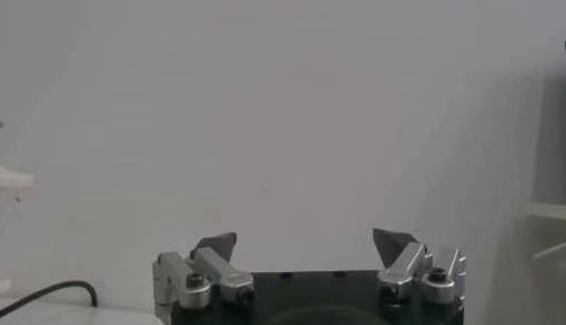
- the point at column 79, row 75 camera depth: 512 mm.
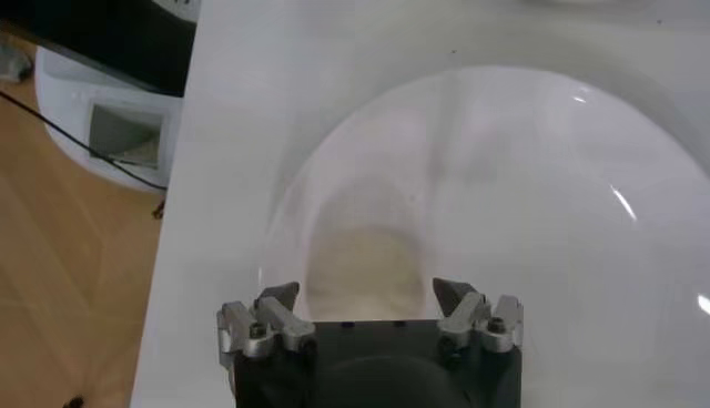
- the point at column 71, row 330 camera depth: 1072 mm.
